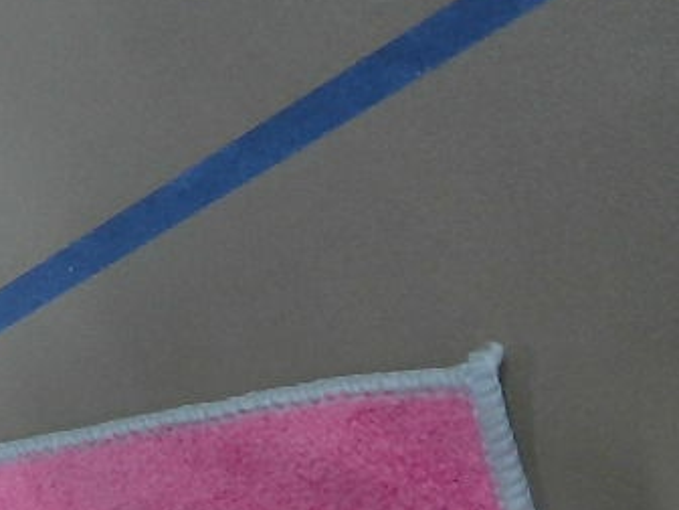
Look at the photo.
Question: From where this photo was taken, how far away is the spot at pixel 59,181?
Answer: Roughly 23.1 centimetres.

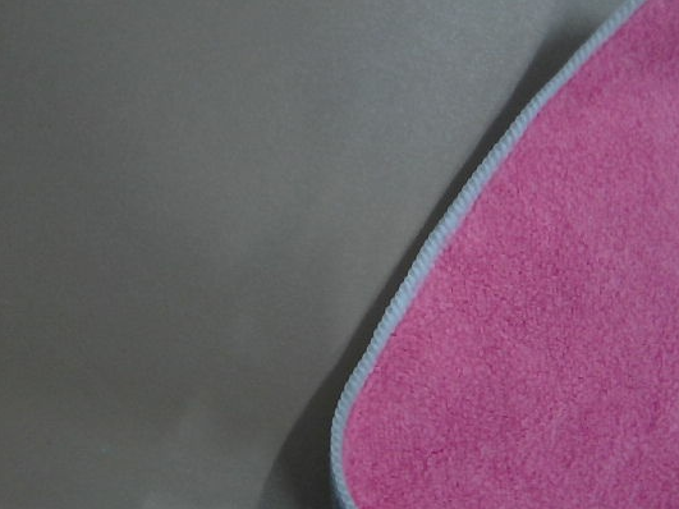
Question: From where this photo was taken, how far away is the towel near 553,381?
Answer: Roughly 20.3 centimetres.

